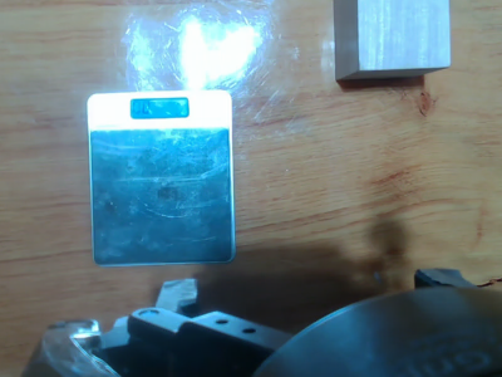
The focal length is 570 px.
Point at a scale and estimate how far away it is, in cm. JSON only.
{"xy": [162, 177], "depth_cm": 41.3}
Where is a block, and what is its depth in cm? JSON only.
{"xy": [392, 27], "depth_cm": 36.5}
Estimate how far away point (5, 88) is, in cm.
42.4
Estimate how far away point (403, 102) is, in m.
0.423
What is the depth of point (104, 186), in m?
0.412
